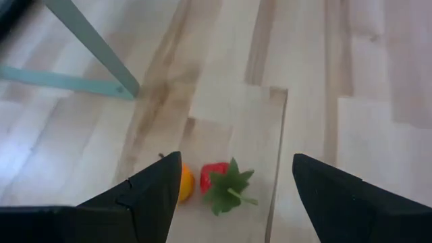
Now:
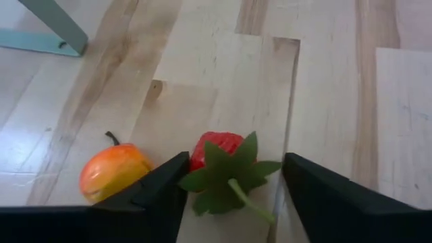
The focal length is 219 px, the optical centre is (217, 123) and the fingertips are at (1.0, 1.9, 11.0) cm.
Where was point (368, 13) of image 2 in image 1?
[333, 70]
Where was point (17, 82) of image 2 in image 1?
[90, 117]
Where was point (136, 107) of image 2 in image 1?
[177, 137]
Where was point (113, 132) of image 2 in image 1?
[163, 153]
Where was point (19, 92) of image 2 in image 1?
[92, 124]
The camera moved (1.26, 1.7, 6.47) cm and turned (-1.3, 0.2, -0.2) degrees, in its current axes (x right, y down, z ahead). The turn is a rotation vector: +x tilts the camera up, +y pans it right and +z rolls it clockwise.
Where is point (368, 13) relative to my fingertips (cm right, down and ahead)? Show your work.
Same point in image 1: (333, 70)
Lens distortion: small
Without the rotation = (333, 70) rotated by (1.3, -0.2, 0.2) degrees = (333, 65)
Shift in y = 65 − 13 = 52 px
Pixels from centre = 65 − 123 = -58 px
Depth = (focal length × move down − pixels from centre × move ahead) ÷ shift = (219 × 1.7 − (-58) × 6.47) ÷ 52 = (372.3 − (-375.26)) ÷ 52 = 747.56 ÷ 52 = 14.4 cm
Right of the camera = (x − centre x) × depth ÷ focal length = (368 − 217) × 14.4 ÷ 219 = 9.9 cm
Down from the camera = (y − centre y) × depth ÷ focal length = (13 − 123) × 14.4 ÷ 219 = -7.2 cm
From the fingertips = (right, down, depth) − fingertips = (9.9, -7.2, 14.4) − (1.0, 1.9, 11.0) = (8.9, -9.1, 3.4) cm
Between the fingers? no
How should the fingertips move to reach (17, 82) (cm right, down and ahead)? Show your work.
Same point in image 1: (90, 117)
Lens distortion: small
Without the rotation = (90, 117) rotated by (1.3, -0.2, 0.2) degrees = (89, 112)
Shift in x = 89 − 17 = 72 px
Pixels from centre = 89 − 217 = -128 px
Depth = (focal length × move right − pixels from centre × move ahead) ÷ shift = (219 × 1.26 − (-128) × 6.47) ÷ 72 = (275.94 − (-828.16)) ÷ 72 = 1104.1 ÷ 72 = 15.3 cm
Right of the camera ≈ -14.2 cm
Down from the camera ≈ -2.9 cm
From the fingertips = (right, down, depth) − fingertips = (-14.2, -2.9, 15.3) − (1.0, 1.9, 11.0) = (-15.2, -4.8, 4.3) cm
Between the fingers? no
